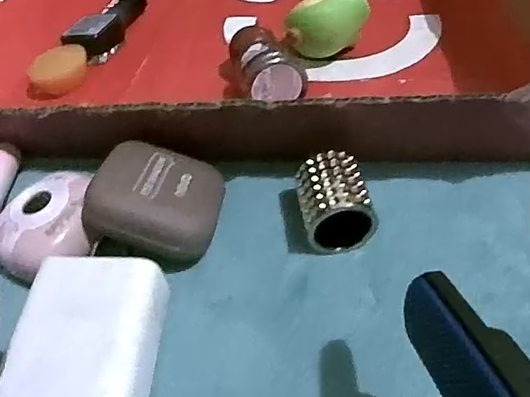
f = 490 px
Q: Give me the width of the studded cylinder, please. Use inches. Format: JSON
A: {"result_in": 0.9}
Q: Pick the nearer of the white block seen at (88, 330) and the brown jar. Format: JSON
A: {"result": "white block"}
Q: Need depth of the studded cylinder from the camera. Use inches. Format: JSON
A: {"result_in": 6.3}
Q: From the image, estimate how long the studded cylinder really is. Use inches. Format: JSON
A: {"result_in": 1.4}
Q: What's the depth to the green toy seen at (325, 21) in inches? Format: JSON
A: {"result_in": 9.5}
